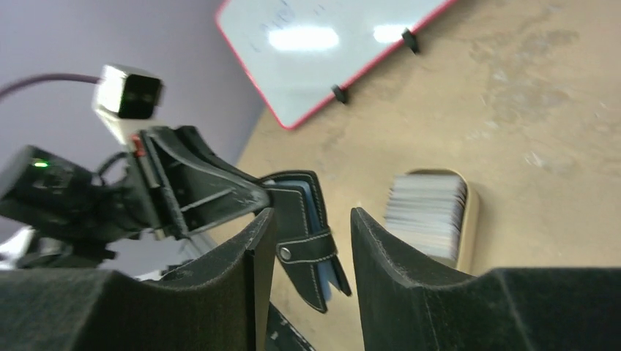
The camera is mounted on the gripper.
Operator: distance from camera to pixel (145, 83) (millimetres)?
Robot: 279
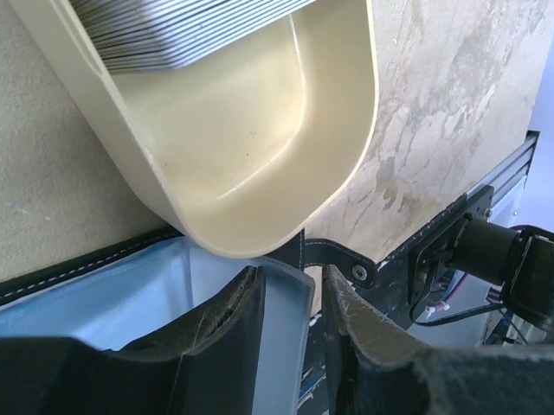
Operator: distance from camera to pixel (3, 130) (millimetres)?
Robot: 113
